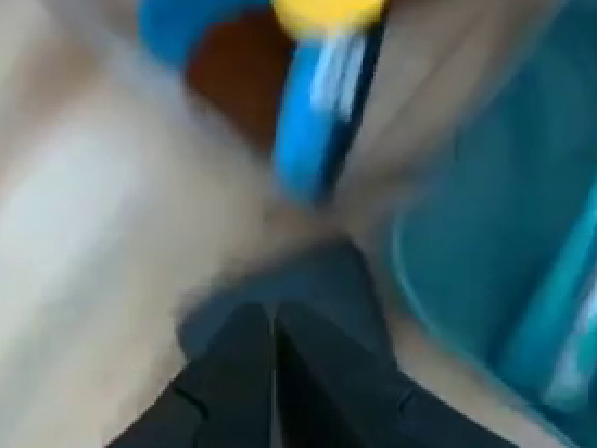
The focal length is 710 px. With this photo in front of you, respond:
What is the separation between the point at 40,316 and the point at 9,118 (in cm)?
8.6

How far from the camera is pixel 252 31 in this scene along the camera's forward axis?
282 mm

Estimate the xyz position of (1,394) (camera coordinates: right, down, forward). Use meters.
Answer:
(-0.124, 0.071, 0.280)

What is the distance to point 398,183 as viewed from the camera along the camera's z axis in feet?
1.053

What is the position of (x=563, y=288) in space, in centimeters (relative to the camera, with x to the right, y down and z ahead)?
(10.7, 2.6, 30.4)

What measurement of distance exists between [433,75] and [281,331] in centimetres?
25.8

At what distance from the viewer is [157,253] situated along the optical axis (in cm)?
29.9

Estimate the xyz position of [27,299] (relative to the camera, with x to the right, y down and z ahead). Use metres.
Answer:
(-0.115, 0.032, 0.286)

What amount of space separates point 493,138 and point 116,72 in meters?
0.171

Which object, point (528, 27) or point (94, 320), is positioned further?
point (528, 27)

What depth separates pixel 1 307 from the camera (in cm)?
28.3

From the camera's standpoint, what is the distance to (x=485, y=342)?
31.5cm

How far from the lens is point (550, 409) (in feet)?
1.001

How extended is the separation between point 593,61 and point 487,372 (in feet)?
0.484

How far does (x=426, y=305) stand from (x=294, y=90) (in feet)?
0.359

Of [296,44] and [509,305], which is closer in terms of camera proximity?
[296,44]

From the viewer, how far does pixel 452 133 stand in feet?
1.073

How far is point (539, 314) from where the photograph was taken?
1.007ft

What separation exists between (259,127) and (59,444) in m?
0.155

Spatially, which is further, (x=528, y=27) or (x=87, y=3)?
(x=528, y=27)

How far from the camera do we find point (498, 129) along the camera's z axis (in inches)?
12.93
